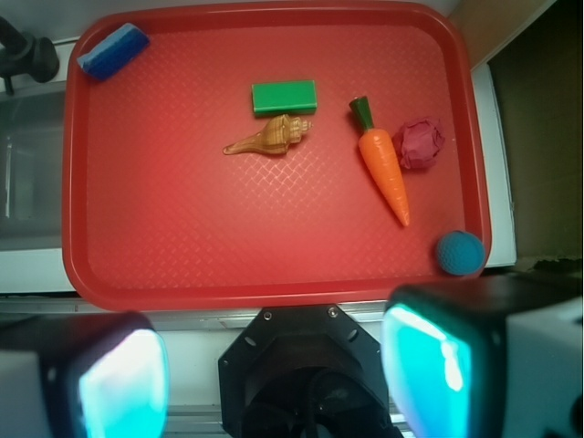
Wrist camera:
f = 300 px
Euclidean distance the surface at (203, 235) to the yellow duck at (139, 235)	no yellow duck in this image
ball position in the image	(458, 253)
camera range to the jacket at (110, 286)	not in frame
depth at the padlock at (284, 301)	not in frame
